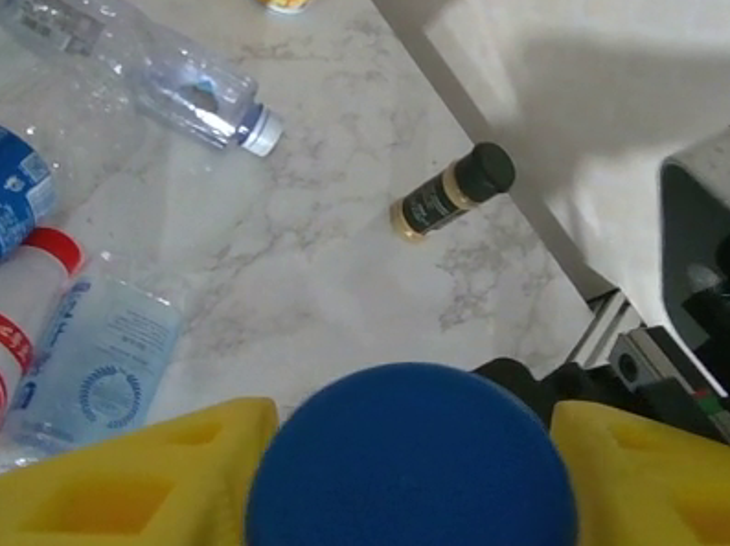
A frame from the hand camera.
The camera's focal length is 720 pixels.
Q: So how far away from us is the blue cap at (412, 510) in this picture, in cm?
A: About 6.3 cm
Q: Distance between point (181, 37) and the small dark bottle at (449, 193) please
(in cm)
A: About 21.5 cm
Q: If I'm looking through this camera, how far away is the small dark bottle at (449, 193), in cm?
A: About 52.8 cm
